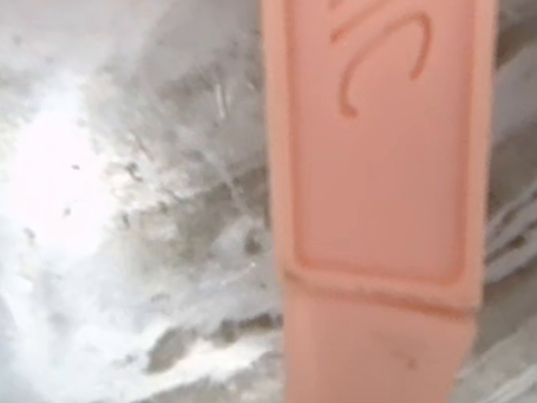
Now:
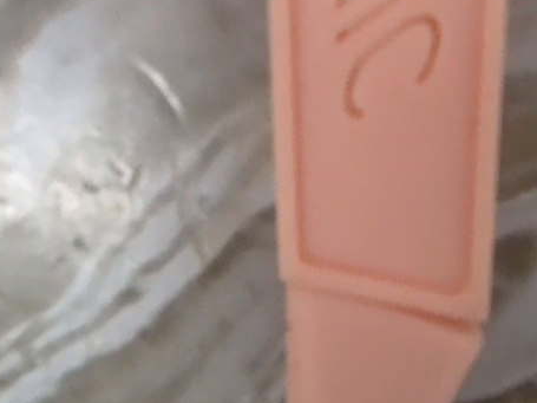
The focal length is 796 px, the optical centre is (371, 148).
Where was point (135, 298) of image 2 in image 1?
[520, 244]
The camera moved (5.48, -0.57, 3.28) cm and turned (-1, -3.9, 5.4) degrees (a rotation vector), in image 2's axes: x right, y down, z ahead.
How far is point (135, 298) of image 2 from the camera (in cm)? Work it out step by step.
Match in image 1: (520, 244)
Lens distortion: small, but non-square pixels can throw off triangulation
Depth by eye: about 8.1 cm
